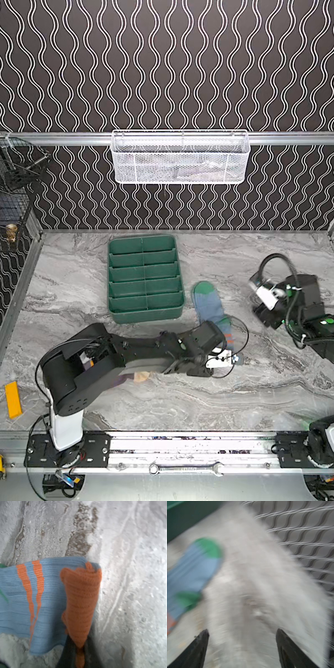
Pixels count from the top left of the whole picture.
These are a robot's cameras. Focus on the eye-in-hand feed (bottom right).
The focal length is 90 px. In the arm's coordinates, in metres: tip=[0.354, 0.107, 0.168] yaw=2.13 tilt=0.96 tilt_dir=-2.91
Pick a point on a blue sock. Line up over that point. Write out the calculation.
Blue sock: pixel (194, 570)
Where the gripper would land: (215, 631)
Offset right in the picture ≈ -0.068 m
Offset up in the picture ≈ 0.135 m
Picture right, in the arm's axes = (cos(yaw), sin(yaw)) = (cos(2.13), sin(2.13)) = (-0.531, 0.848)
Picture up, in the arm's axes = (-sin(yaw), cos(yaw)) = (-0.848, -0.531)
Move = offset right × picture right + offset up × picture up = -0.068 × (-0.531, 0.848) + 0.135 × (-0.848, -0.531) = (-0.078, -0.129) m
Target = tip + move = (0.354, 0.107) + (-0.078, -0.129) = (0.276, -0.022) m
Distance to move = √((-0.078)² + (-0.129)²) = 0.151 m
Lined up to begin with (within 0.02 m)? 0.151 ≥ 0.02, so no
